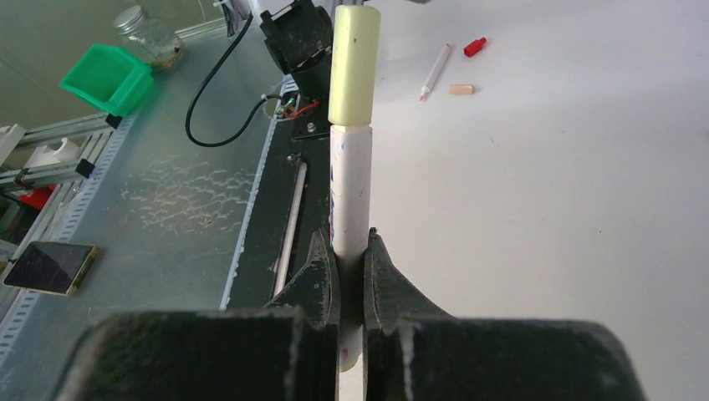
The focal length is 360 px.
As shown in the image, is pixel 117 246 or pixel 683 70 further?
pixel 117 246

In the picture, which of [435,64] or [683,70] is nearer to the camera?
[683,70]

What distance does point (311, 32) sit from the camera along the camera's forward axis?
1.518ft

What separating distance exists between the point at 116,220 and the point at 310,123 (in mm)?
348

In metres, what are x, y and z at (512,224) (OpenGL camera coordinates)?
(0.160, -0.024, -0.372)

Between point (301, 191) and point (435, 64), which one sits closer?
point (301, 191)

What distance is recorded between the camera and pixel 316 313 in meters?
0.074

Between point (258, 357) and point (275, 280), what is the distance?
16.00 inches

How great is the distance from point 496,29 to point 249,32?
0.500 metres

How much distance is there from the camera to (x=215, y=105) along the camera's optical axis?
65.3cm

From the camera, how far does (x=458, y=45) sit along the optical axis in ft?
1.767

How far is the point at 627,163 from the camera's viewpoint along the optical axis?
0.367 meters

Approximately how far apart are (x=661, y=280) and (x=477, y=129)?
0.785 feet

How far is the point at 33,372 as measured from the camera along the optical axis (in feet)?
1.514

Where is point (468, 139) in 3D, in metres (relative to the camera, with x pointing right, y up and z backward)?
(0.137, 0.075, -0.444)

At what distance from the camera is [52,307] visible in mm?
513

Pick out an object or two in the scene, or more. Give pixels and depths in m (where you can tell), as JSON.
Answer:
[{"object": "glass jar", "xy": [149, 38]}, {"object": "green bin", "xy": [107, 77], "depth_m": 0.783}, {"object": "white pen", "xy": [349, 192], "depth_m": 0.105}, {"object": "scuffed grey metal sheet", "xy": [184, 192], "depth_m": 0.554}]

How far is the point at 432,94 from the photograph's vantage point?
502 mm
